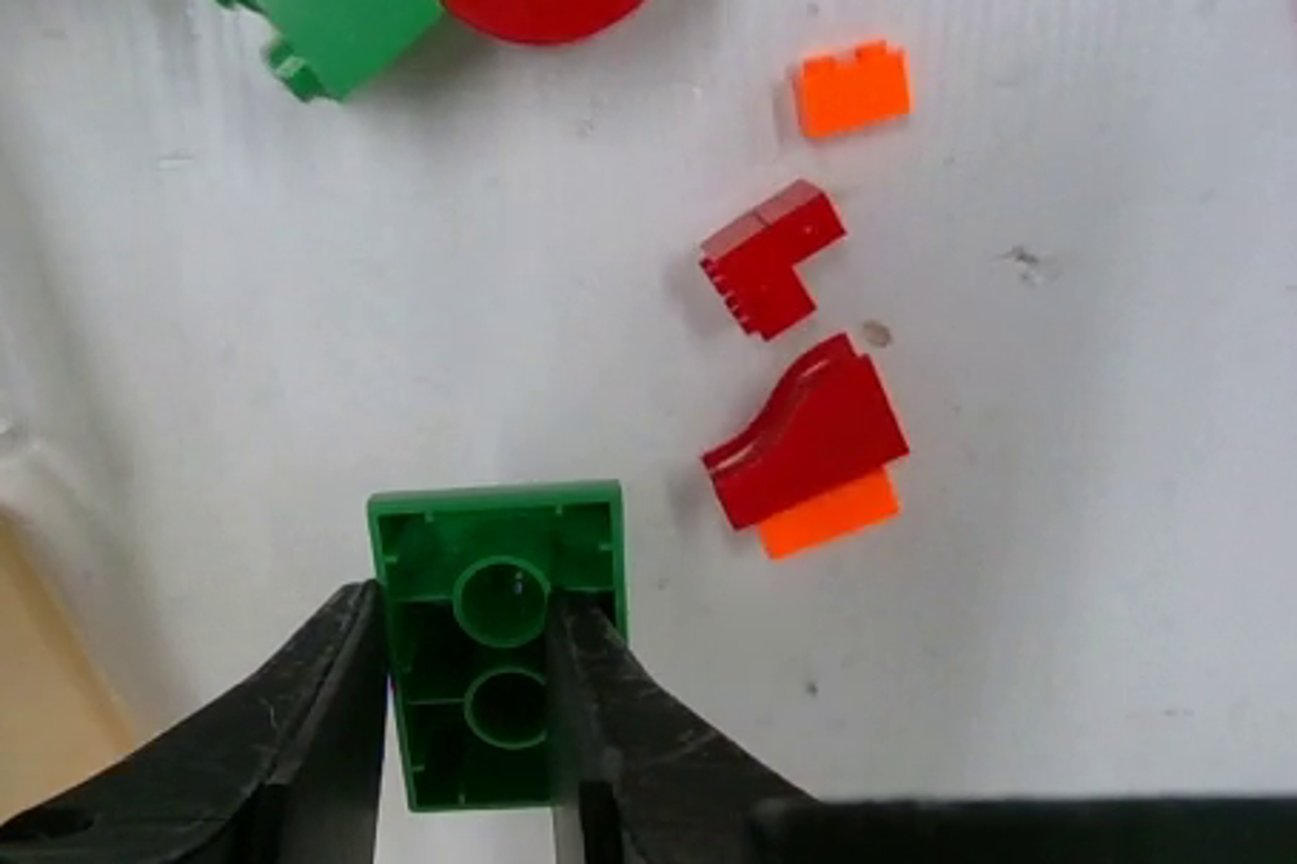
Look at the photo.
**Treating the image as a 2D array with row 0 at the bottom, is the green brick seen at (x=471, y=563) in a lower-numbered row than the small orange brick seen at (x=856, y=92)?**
yes

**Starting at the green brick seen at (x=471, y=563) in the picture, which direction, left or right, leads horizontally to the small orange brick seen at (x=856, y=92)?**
right

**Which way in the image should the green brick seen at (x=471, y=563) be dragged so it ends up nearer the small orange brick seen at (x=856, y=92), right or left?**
right

